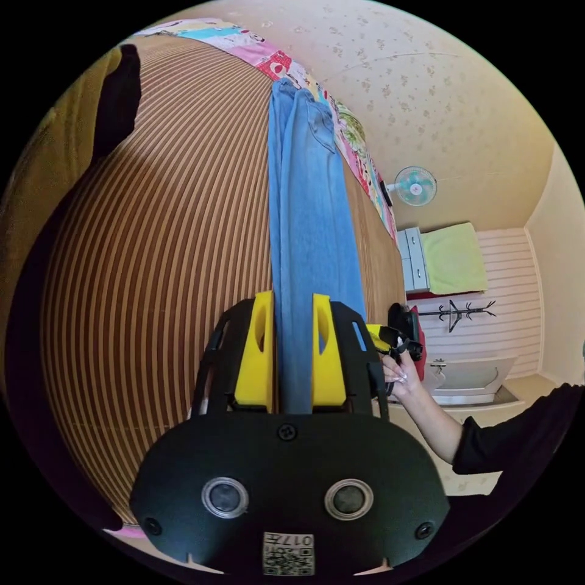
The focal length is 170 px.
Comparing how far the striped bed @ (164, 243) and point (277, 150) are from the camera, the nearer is the striped bed @ (164, 243).
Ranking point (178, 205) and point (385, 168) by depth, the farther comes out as point (385, 168).
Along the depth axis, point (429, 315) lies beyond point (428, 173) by 123.2 cm.
